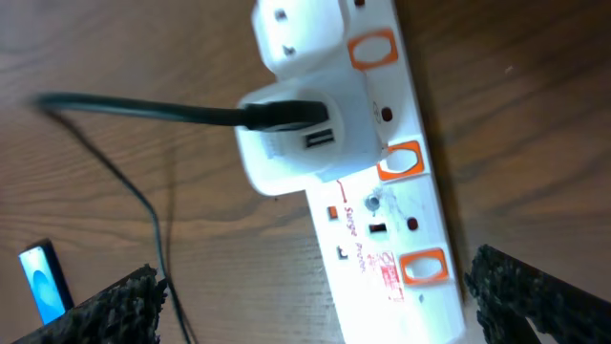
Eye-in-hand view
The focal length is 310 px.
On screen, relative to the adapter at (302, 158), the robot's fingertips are lower.
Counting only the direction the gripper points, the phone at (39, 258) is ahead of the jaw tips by 0.217 meters.
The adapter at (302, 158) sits 0.054 meters from the gripper's fingertips.
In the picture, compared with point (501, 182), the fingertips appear lower.
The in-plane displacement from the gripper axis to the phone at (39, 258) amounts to 0.317 meters left and 0.177 meters down.
